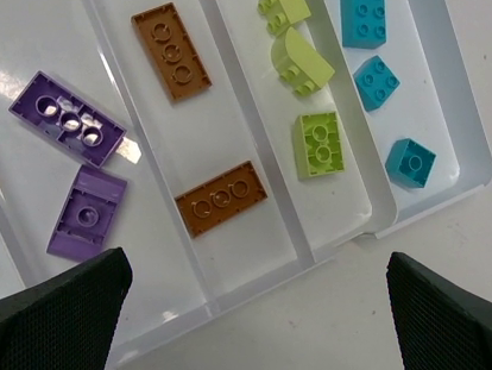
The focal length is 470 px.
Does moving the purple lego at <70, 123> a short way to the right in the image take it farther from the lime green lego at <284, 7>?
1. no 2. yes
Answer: 1
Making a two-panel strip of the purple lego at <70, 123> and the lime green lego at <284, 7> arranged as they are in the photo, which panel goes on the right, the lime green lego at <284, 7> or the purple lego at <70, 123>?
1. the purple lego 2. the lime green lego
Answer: 2
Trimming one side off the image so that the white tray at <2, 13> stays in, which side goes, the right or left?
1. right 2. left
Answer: 1
